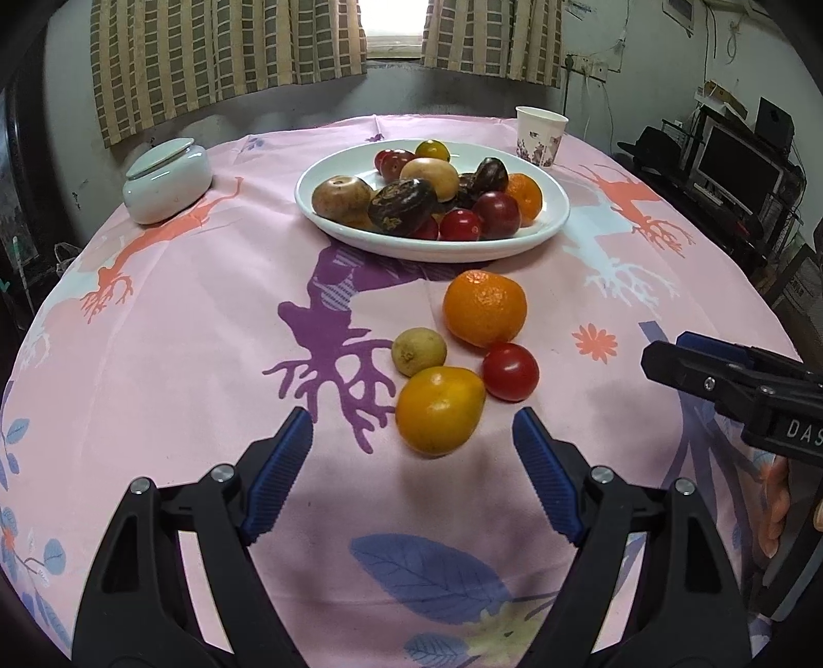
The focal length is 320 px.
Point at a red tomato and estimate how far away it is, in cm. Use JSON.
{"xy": [511, 370], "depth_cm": 14.8}
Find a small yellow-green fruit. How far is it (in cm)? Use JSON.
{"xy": [418, 351], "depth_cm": 15.0}
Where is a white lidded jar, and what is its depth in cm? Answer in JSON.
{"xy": [167, 180], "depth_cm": 27.0}
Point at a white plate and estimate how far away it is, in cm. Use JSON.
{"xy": [515, 247], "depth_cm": 19.8}
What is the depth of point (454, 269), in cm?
22.6
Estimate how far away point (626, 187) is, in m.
0.343
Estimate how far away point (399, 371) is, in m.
0.161
